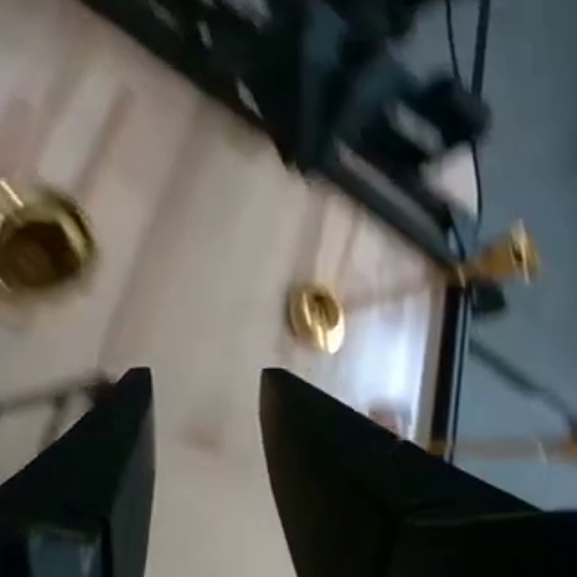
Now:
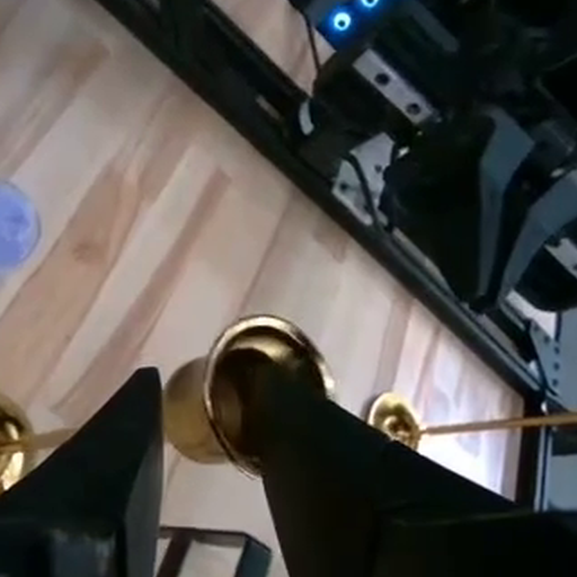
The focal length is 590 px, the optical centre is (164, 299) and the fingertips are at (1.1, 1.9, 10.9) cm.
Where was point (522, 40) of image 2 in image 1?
out of view
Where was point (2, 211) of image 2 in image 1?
out of view
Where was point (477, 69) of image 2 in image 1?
out of view
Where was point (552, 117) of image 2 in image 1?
out of view
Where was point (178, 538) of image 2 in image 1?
[62, 393]
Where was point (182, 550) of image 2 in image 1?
[62, 400]
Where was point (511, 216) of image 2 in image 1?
[333, 87]
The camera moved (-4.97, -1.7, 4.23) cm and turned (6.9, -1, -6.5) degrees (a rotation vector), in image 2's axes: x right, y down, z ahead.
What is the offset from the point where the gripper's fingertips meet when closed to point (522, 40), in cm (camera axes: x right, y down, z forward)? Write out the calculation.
Match in image 1: out of view, so can't triangulate
Depth: about 27.0 cm
Right of the camera: about 16.6 cm
Down from the camera: about -12.0 cm
From the fingertips = (right, down, depth) - fingertips = (16.6, -12.0, 27.0) - (1.1, 1.9, 10.9) = (15.5, -13.9, 16.1) cm
Between the fingers? no
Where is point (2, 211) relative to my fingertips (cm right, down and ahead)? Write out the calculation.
Match in image 1: out of view, so can't triangulate
Depth: about 31.3 cm
Right of the camera = (x - centre x) * depth / focal length = (2 - 164) * 31.3 / 590 = -8.6 cm
Down from the camera = (y - centre y) * depth / focal length = (211 - 299) * 31.3 / 590 = -4.7 cm
From the fingertips = (right, down, depth) - fingertips = (-8.6, -4.7, 31.3) - (1.1, 1.9, 10.9) = (-9.7, -6.6, 20.4) cm
Between the fingers? no
